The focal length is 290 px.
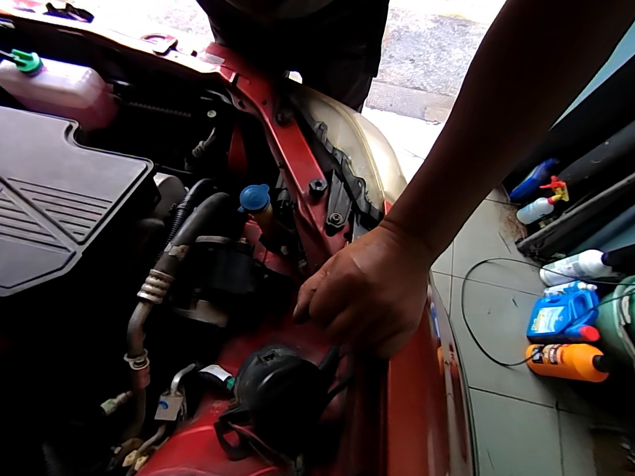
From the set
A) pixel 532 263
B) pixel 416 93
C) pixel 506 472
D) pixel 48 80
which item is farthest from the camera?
pixel 416 93

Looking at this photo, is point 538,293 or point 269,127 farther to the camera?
point 538,293

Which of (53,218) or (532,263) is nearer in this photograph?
(53,218)

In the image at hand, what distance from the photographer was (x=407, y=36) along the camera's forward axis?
1615mm

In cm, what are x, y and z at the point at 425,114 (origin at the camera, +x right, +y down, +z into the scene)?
(52.8, -60.7, 140.7)

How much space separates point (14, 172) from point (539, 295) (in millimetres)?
1388

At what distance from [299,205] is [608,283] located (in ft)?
3.308

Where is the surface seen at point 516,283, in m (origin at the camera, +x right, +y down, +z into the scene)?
(0.755, 0.174, 1.089)

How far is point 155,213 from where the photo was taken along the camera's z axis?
0.442m

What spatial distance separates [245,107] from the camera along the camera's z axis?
1.644 ft

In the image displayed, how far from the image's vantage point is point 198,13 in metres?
1.702

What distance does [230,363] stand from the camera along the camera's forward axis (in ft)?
1.397

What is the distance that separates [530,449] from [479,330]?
367 millimetres

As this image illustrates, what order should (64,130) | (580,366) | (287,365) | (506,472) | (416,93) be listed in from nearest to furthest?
(287,365)
(64,130)
(580,366)
(506,472)
(416,93)

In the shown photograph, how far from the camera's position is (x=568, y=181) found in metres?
0.933

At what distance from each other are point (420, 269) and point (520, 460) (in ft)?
3.594

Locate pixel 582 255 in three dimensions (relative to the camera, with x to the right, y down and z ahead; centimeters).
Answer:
(83.3, 5.4, 89.9)

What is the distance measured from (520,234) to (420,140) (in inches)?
23.93

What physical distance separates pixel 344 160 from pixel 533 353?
1025mm

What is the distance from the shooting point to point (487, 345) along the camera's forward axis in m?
1.048

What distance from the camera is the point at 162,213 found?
446 millimetres

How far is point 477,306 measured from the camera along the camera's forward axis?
110.8cm
